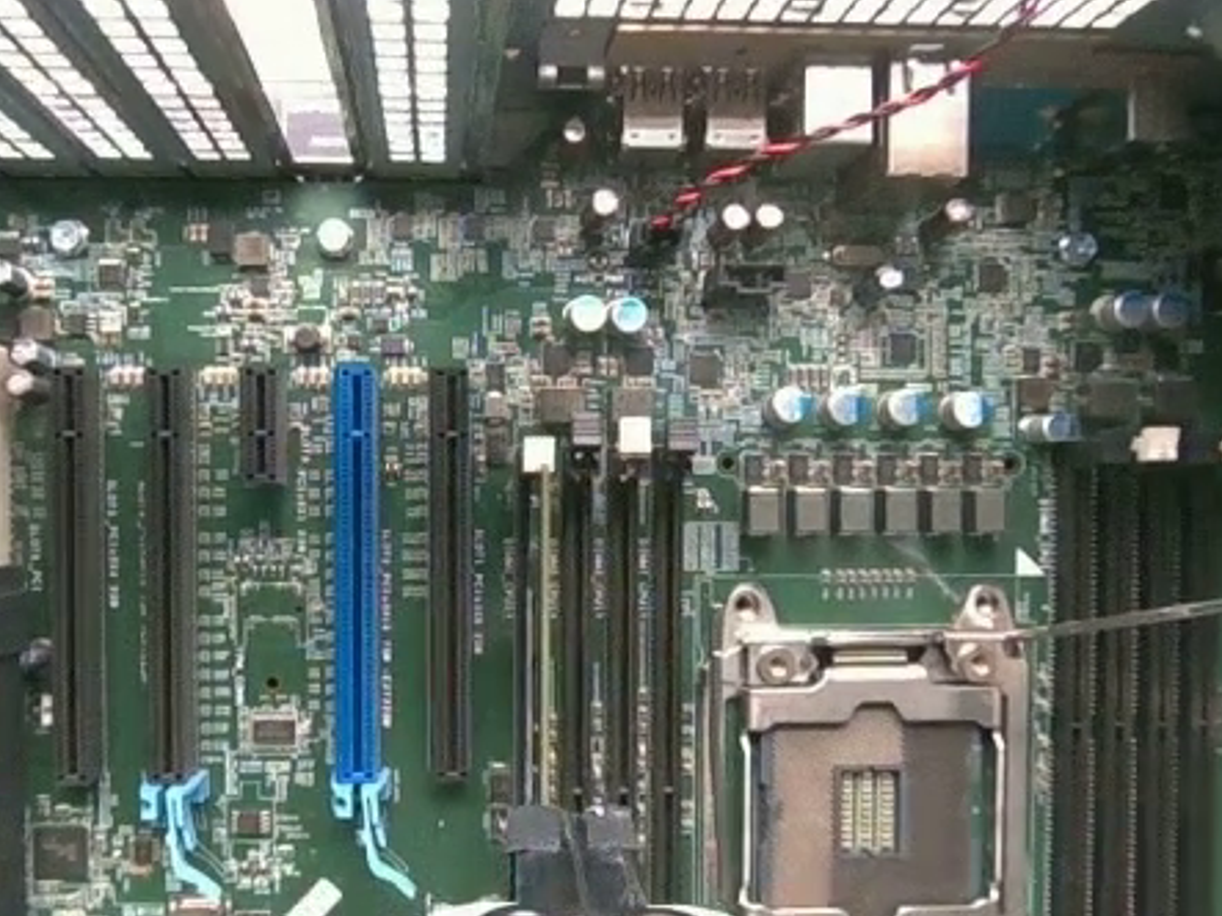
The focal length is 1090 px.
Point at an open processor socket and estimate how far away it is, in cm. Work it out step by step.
Location: (873, 793)
Endpoints: (750, 782), (1028, 779)
Apparent span = sqrt((1028 - 750)**2 + (782 - 779)**2) = 278 px
True span ~ 6.7 cm
Distance from the camera = focal length * true span / apparent span = 1090 * 6.7 / 278 = 26.3 cm
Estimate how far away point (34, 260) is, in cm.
24.3
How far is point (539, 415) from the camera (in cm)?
24.5
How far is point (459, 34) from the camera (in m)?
0.17
